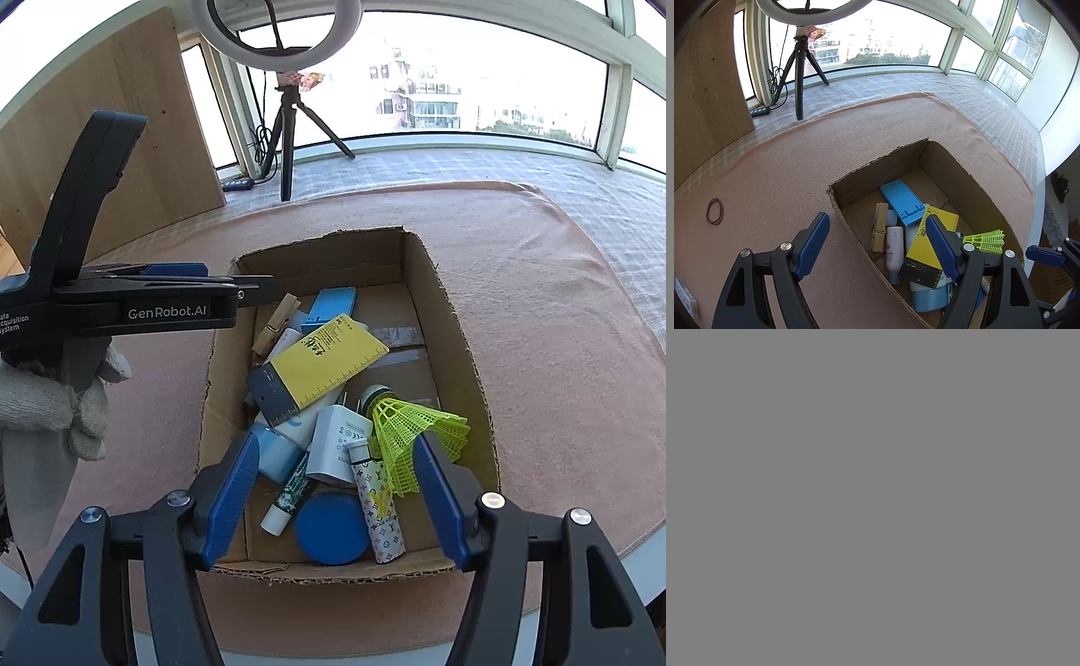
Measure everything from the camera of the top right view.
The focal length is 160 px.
Please identify which of the point at (755, 103) and the small pink tube at (894, 247) is nearest the camera. -> small pink tube at (894, 247)
camera to the point at (904, 161) distance pls
Measure in millimetres. Number only. -> 227
Say the depth of the point at (831, 71). Measure in millimetres. Number only. -> 433
Tell me the distance between the camera and the point at (915, 135). Measure in millimetres. Number only. -> 321
What is the distance between the camera and the point at (872, 191), in millimetres? Number only. -> 221
Distance of the point at (872, 191) relative to the small pink tube at (894, 247), in millimetres? Number only. -> 87
